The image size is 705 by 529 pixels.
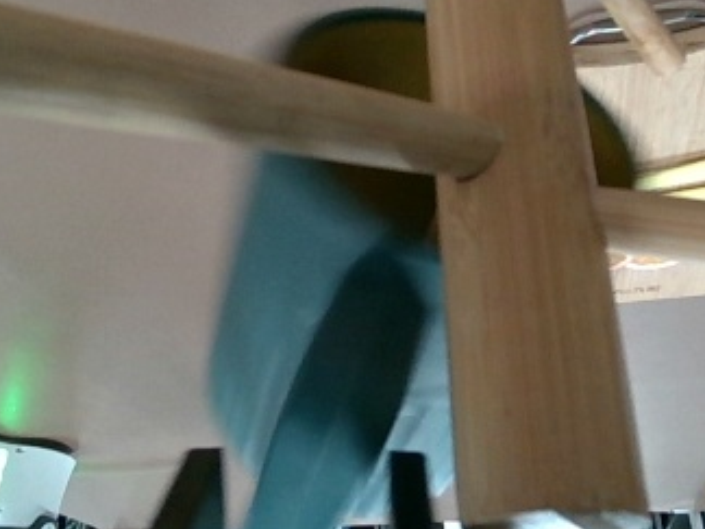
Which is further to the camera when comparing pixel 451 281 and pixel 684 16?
pixel 684 16

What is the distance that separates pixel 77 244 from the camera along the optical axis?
653 mm

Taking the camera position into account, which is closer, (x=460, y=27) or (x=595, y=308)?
(x=595, y=308)

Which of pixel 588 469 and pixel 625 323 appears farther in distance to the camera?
pixel 625 323

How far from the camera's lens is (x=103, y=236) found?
0.639m

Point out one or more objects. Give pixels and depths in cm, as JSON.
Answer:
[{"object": "cup", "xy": [316, 373], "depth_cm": 15.3}, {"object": "tall post", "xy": [508, 116], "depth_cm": 12.3}]

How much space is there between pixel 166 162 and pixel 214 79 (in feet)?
1.571

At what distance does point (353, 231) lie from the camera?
0.142 metres

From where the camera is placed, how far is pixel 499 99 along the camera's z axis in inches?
4.93

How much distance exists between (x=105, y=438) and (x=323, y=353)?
1.054 metres

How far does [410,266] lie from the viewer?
0.143m

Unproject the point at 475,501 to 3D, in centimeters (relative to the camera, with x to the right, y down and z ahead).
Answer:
(1.5, 2.9, 10.5)

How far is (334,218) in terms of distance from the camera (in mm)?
143

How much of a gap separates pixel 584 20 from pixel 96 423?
84.0 cm

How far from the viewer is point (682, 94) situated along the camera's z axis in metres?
0.466

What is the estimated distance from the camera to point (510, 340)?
0.355 feet

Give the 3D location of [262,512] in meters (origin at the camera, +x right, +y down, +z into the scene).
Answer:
(-0.018, 0.050, 0.175)

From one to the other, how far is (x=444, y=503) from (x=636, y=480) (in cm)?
29.3
